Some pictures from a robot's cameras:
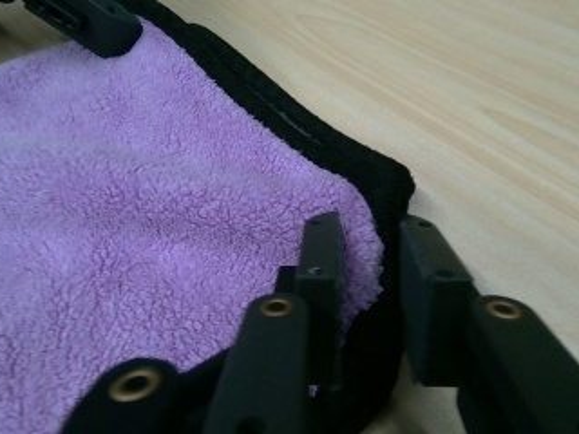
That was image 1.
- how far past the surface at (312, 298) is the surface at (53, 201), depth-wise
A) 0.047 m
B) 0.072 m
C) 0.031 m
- A
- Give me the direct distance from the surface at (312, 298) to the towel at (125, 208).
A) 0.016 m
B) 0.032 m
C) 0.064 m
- C
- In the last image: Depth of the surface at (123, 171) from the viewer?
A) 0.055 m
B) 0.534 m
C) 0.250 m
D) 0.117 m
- D
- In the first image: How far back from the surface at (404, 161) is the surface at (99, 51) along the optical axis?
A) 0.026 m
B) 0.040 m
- B
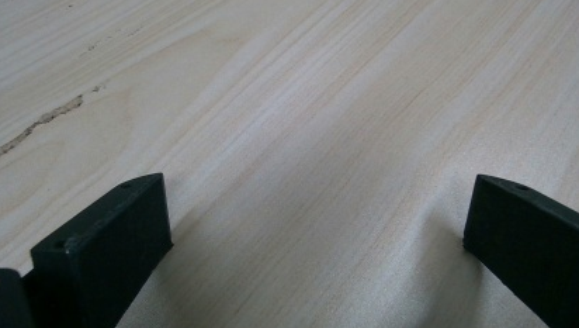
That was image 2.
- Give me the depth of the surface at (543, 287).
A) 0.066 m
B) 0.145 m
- A
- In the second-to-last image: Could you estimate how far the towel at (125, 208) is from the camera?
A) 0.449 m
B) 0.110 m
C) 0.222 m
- B
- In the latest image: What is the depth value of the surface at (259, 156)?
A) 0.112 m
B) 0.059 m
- A
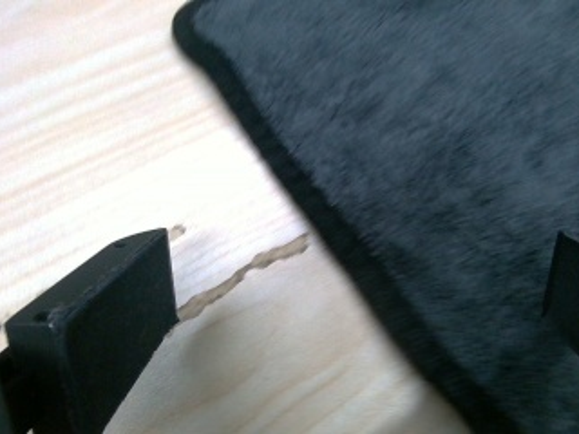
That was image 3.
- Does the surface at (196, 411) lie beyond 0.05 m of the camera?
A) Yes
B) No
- A
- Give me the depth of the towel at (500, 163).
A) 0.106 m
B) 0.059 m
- A
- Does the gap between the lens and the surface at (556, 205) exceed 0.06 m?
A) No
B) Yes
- B
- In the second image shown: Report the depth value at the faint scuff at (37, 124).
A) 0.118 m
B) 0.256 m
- A
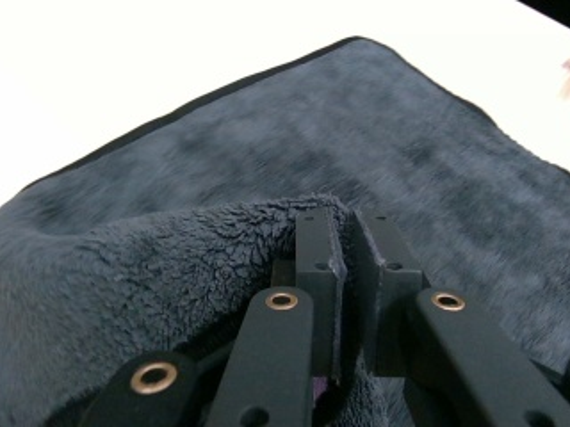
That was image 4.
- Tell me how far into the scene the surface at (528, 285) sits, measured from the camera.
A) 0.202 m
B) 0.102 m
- A
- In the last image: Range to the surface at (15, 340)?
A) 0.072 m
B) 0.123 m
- B
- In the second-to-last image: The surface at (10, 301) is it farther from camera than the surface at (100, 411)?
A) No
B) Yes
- B
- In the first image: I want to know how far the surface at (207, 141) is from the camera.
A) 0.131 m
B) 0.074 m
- A
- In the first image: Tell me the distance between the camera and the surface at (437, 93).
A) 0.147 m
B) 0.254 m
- A
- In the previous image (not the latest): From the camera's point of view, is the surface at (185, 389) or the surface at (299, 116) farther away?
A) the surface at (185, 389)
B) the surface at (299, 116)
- B
